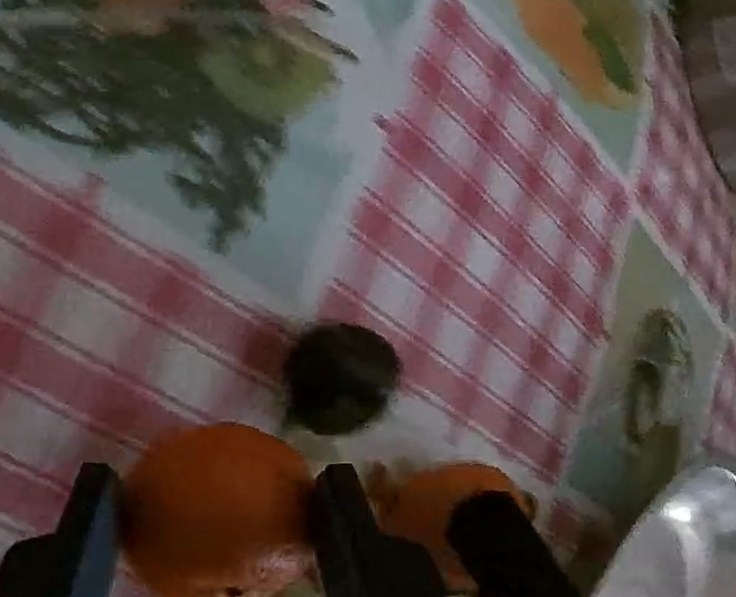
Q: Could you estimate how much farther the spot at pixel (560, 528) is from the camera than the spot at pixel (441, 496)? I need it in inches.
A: 2.6 in
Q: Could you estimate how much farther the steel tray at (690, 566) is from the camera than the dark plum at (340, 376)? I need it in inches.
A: 6.5 in
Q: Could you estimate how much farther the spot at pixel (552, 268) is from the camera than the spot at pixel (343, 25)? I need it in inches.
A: 2.1 in
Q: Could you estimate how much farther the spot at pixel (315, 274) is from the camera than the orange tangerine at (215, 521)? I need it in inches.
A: 2.4 in
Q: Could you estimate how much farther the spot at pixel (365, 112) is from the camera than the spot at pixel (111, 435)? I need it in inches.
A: 1.9 in
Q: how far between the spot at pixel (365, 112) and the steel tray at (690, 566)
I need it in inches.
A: 11.3 in
